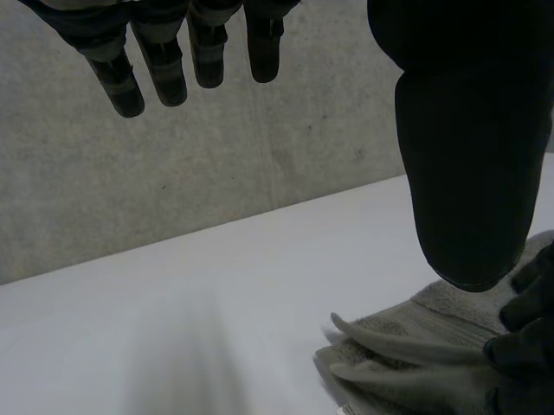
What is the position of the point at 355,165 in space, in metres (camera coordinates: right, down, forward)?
(0.172, -0.100, 0.756)

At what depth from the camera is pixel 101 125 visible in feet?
1.853

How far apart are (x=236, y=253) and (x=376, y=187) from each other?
1.199ft

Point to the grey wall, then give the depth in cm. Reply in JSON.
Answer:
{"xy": [174, 173], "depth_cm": 62.7}

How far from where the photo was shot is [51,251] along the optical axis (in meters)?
0.592

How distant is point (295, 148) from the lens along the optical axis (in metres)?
0.695

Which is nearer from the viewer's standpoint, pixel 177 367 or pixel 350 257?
pixel 177 367

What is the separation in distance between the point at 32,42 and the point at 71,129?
131 millimetres

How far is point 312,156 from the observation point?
713 mm

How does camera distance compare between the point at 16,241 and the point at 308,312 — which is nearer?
the point at 308,312

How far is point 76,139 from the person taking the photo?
55.8 centimetres

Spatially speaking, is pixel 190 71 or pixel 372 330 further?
pixel 190 71

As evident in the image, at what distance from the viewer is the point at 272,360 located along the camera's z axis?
35.2cm

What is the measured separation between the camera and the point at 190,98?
0.600 m

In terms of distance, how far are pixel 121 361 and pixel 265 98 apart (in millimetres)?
492

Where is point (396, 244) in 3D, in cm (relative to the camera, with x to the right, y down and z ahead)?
(18.4, 5.2, 52.3)

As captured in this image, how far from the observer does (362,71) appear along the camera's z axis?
697mm

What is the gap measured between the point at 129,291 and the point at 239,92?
1.285ft
